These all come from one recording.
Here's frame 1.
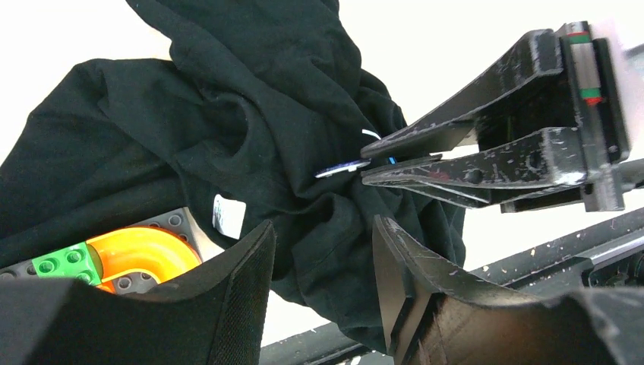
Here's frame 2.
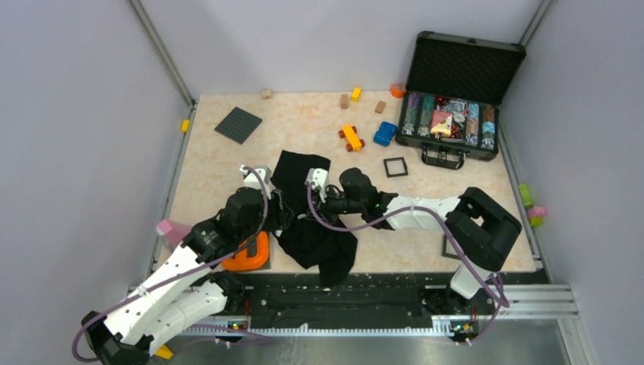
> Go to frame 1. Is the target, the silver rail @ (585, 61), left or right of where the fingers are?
right
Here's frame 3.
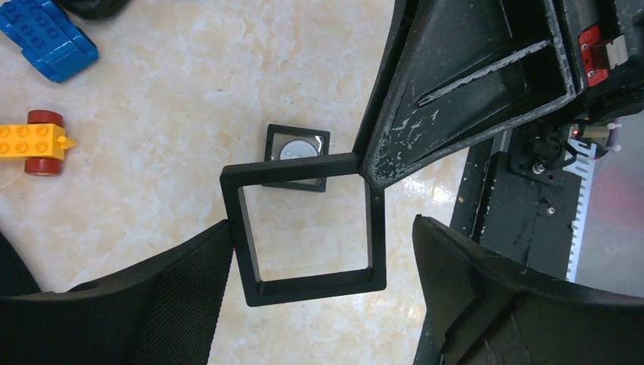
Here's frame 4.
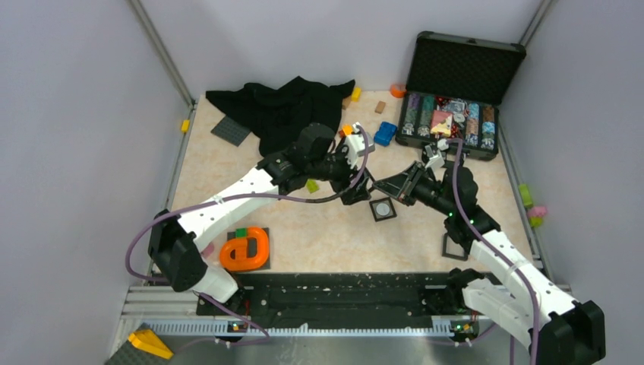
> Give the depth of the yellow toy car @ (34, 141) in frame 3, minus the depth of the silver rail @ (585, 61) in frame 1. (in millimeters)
180 mm
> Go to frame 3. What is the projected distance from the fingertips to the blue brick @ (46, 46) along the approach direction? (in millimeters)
about 224 mm
